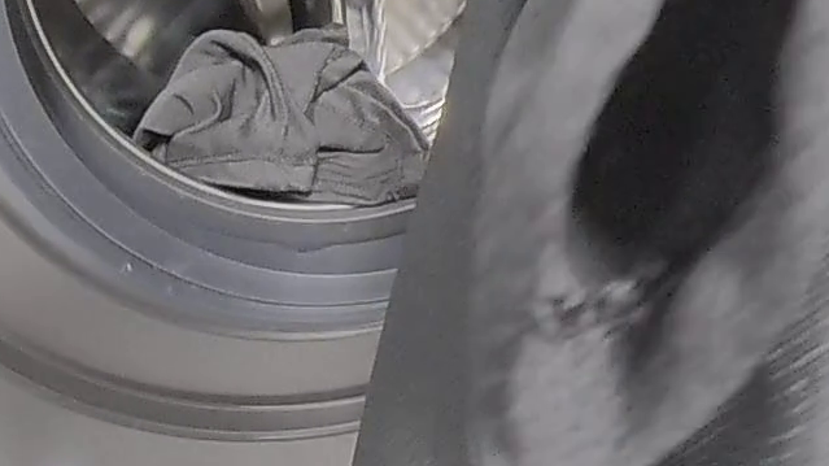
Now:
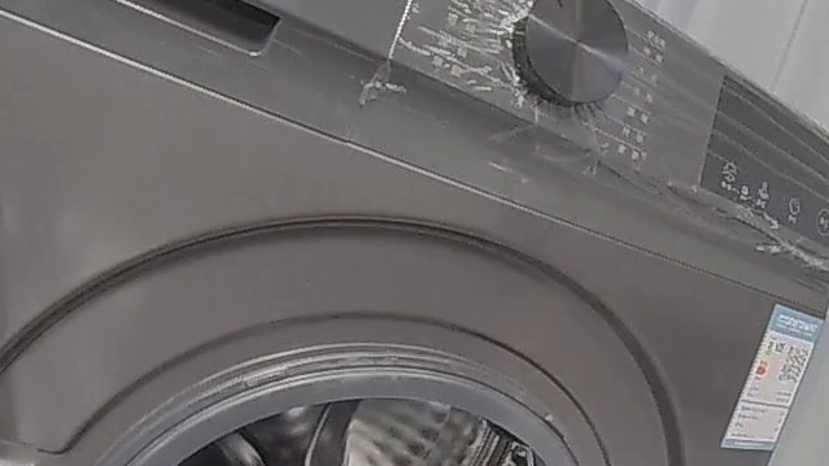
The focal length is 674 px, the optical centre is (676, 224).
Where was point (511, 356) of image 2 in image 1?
out of view
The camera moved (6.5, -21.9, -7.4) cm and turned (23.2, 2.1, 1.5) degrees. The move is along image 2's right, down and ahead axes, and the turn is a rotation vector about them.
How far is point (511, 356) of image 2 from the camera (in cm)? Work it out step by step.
In image 1: out of view, so can't triangulate
Depth ≈ 36.6 cm
